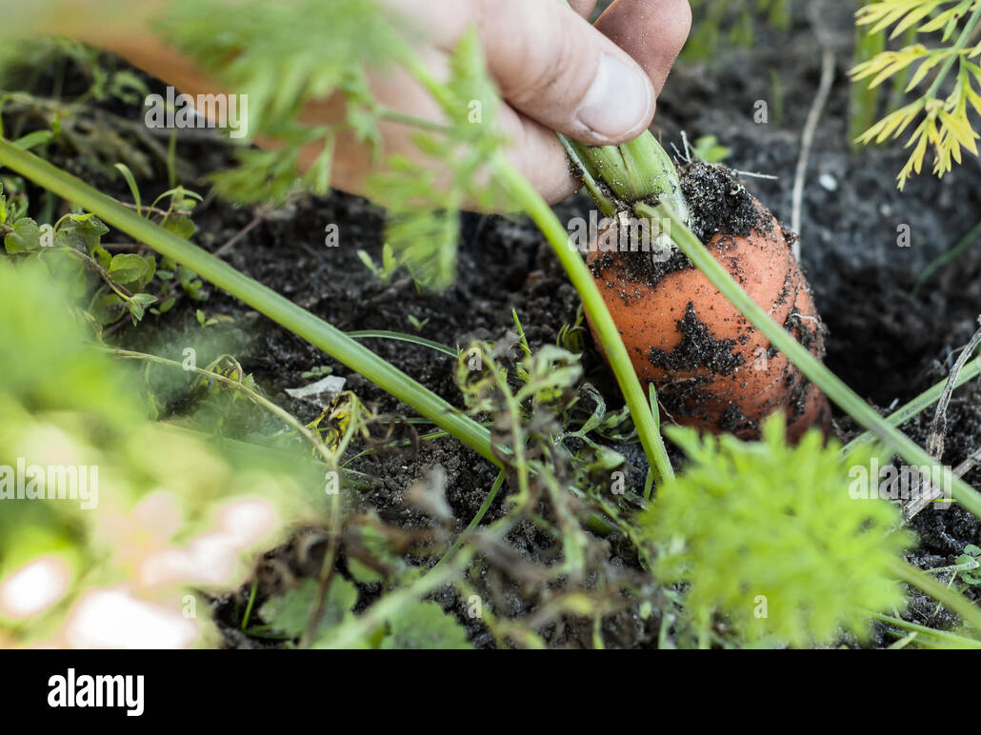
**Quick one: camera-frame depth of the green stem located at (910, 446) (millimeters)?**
284 millimeters

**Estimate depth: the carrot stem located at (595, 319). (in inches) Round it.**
11 inches

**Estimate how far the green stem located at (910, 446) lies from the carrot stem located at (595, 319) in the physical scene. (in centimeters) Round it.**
7 centimeters

